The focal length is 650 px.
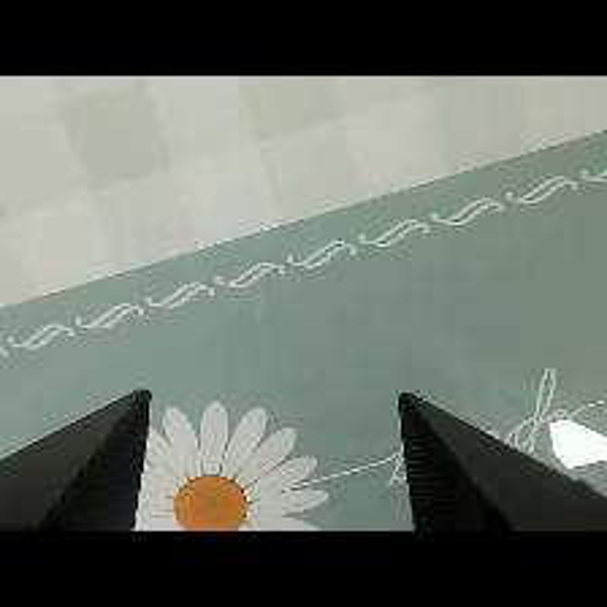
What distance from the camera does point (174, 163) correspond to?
0.963 feet

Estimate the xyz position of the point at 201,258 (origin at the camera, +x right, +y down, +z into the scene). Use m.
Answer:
(-0.038, -0.026, 0.306)

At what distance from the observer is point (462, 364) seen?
0.324 meters

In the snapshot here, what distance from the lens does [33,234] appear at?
11.83 inches

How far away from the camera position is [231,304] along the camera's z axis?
0.312 m

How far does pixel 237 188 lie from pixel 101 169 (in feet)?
0.202

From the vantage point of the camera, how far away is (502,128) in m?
0.293

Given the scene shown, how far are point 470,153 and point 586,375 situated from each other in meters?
0.129

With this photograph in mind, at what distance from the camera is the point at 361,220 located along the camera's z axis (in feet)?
0.995

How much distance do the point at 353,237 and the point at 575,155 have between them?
107 mm

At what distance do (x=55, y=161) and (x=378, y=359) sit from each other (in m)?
0.177

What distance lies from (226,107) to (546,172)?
0.148 metres

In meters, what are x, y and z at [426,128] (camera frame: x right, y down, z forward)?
(0.064, -0.083, 0.292)

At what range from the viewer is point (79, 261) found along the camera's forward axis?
305mm

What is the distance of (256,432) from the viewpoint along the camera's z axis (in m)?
0.331

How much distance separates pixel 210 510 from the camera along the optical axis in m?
0.342

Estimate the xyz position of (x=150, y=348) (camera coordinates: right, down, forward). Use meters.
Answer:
(-0.065, 0.017, 0.317)

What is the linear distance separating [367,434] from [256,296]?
3.63 inches
